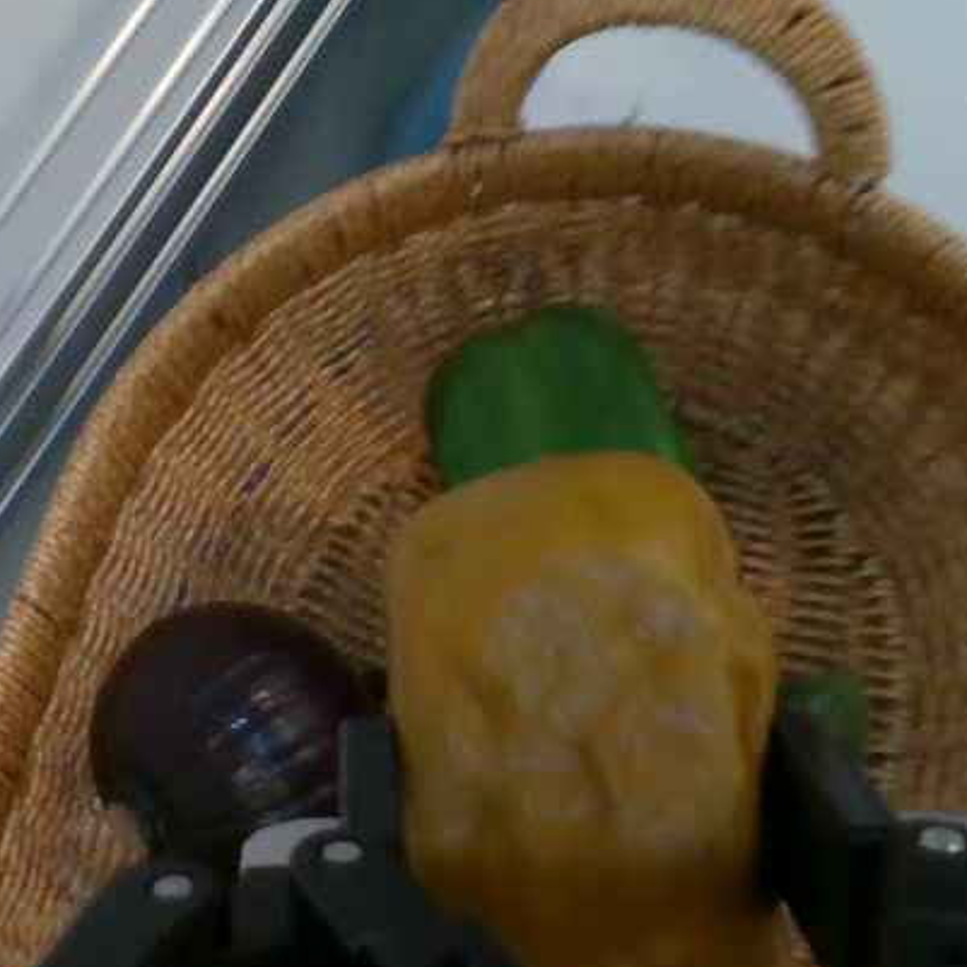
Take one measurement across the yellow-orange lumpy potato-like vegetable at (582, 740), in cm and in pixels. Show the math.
Actual size ≈ 4.2 cm
Edges: (401, 750), (767, 730)
Size in the image = √((767 - 401)² + (750 - 730)²) = 367 px
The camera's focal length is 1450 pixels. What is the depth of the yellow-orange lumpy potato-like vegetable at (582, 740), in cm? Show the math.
Depth = focal length · actual size / size in the image = 1450 · 4.2 / 367 = 16.6 cm
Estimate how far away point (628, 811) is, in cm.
16.1
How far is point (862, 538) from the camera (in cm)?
38.7
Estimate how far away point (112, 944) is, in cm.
12.2
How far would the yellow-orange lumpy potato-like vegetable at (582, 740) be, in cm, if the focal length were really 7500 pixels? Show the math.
Depth = focal length · actual size / size in the image = 7500 · 4.2 / 367 = 85.8 cm
